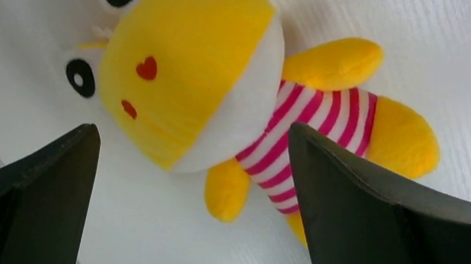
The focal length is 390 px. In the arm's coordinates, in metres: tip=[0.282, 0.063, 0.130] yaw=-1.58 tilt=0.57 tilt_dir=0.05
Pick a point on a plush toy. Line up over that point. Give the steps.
Plush toy: pixel (192, 74)
Where the gripper would land: (195, 106)
Offset right in the picture ≈ -0.001 m
Offset up in the picture ≈ 0.014 m
Picture right, in the arm's axes = (cos(yaw), sin(yaw)) = (cos(-1.58), sin(-1.58)) = (-0.009, -1.000)
Picture up, in the arm's axes = (-sin(yaw), cos(yaw)) = (1.000, -0.009)
Move = offset right × picture right + offset up × picture up = -0.001 × (-0.009, -1.000) + 0.014 × (1.000, -0.009) = (0.014, 0.001) m
Target = tip + move = (0.282, 0.063) + (0.014, 0.001) = (0.296, 0.064) m
Distance to move = √(0.014² + 0.001²) = 0.014 m
Lined up already (within 0.02 m)? 0.014 < 0.02, so yes
